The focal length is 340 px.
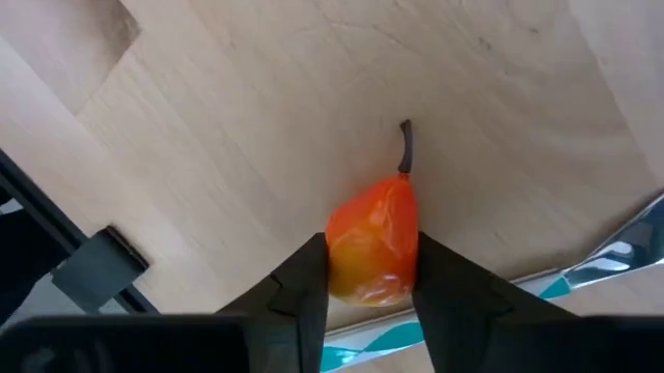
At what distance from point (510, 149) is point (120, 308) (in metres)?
0.18

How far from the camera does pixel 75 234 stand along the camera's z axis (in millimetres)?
154

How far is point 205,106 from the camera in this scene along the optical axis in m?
0.11

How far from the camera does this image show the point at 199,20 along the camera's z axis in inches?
3.87

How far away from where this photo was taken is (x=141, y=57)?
10.8cm

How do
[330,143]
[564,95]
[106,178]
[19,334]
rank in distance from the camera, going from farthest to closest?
[106,178], [330,143], [564,95], [19,334]

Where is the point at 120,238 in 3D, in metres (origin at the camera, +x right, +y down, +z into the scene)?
(-0.092, 0.021, 0.144)

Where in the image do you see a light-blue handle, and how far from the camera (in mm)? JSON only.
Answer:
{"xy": [398, 337], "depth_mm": 116}

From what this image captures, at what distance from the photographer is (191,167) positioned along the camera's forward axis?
12.1cm

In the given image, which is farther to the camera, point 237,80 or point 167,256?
point 167,256

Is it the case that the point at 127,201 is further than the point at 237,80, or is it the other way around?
the point at 127,201

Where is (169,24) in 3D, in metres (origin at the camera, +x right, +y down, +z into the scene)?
(-0.050, -0.050, 0.101)

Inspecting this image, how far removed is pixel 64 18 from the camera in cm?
10.9

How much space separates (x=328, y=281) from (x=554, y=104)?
0.07 m

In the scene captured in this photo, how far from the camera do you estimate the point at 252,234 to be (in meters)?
0.13

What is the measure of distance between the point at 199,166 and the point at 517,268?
0.11 m

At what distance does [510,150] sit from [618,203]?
0.03 m

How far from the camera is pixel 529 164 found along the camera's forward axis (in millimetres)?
92

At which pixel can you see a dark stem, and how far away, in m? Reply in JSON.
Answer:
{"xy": [407, 148], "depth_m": 0.098}
